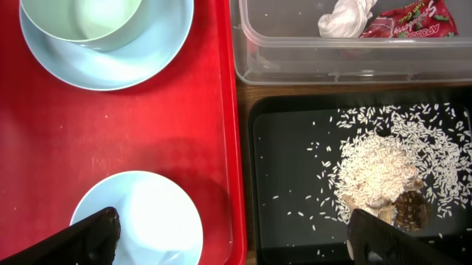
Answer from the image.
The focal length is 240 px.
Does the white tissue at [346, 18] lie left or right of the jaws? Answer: Right, as far as I can tell.
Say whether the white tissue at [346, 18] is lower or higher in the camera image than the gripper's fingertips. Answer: In the camera image, the white tissue at [346, 18] appears higher than the gripper's fingertips.
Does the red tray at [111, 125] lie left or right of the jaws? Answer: Left, as far as I can tell.
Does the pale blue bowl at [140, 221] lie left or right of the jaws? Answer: Left, as far as I can tell.
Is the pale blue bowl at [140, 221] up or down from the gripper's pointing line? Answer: Shift down.
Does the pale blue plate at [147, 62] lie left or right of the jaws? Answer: Left, as far as I can tell.
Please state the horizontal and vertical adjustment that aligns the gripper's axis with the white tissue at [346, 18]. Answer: You'd move 0.114 m right and 0.076 m up.
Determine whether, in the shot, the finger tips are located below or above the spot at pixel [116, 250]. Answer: In the shot, the finger tips are above the spot at pixel [116, 250].
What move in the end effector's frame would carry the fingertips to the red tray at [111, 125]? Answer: The fingertips will meet the red tray at [111, 125] after a gripper-frame move of 0.135 m left, 0.031 m down and 0.168 m forward.
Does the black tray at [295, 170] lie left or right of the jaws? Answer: Right, as far as I can tell.
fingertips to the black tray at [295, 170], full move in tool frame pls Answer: You'd move 0.066 m right, 0.076 m down and 0.148 m forward.
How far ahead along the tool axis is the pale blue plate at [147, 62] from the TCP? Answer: 0.204 m or so.
